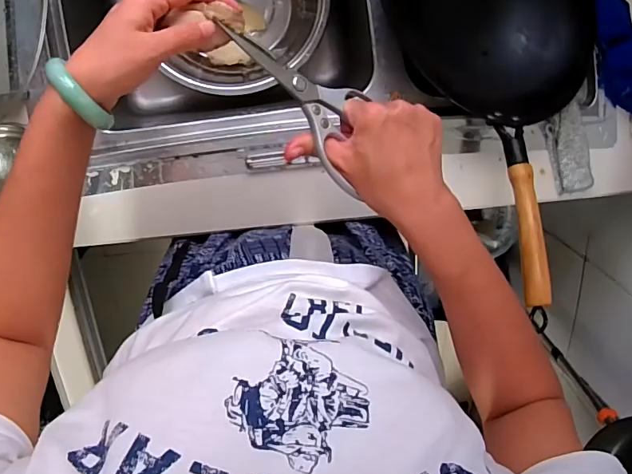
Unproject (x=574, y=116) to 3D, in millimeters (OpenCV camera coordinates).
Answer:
(363, -154, 585)

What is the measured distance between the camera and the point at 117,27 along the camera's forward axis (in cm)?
28.9

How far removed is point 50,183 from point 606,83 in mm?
695

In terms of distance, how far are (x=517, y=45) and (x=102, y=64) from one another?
0.56 metres

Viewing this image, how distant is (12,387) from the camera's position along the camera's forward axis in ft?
1.01

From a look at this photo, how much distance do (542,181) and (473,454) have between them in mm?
477

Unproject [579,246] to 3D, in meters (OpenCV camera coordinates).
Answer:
(0.627, 0.022, 1.022)

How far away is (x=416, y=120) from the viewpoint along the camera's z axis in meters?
0.38

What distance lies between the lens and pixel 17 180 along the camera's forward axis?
0.29 metres

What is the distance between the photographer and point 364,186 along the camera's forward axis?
0.38 metres

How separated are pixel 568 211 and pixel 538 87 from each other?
1.929ft

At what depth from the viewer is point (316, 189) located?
0.61 m

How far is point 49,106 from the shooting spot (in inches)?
11.26

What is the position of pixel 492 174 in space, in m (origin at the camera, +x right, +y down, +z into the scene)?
(0.233, -0.077, 0.604)

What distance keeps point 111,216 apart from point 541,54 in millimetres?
621

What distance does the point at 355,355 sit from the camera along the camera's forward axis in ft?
0.99

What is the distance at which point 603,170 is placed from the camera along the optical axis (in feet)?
2.05
